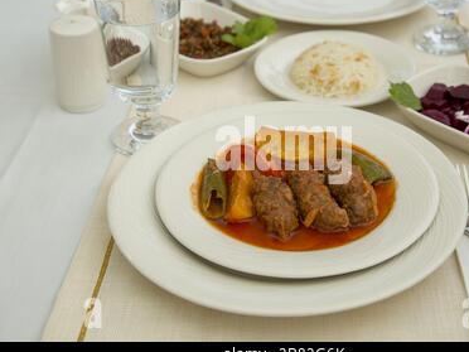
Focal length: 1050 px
Okay, the plate of meatballs at (296, 197) versus the bowl of white rice at (333, 67): which one's closer to the camera?
=> plate of meatballs
Okay, the white dinner plate at (270, 292) versus the point at (15, 15): which one's closer to the camera?
=> white dinner plate at (270, 292)
Okay, the point at (222, 75) versus the point at (235, 139): which one's closer to the camera?
=> point at (235, 139)
In this picture, how far from the camera is the point at (467, 78) in centimeters?
=> 113.0
